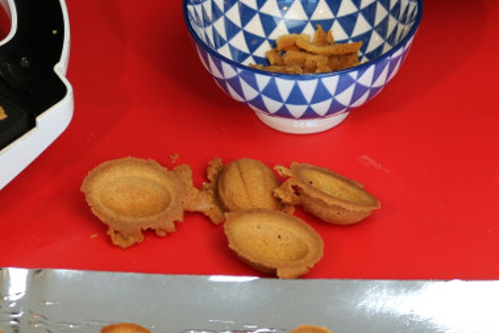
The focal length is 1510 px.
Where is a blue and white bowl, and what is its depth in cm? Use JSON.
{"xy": [300, 4], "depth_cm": 84.3}
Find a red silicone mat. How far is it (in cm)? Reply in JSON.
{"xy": [421, 146], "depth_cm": 80.1}
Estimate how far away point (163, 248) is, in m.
0.754
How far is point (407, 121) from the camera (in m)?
0.816
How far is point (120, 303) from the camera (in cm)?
71.3
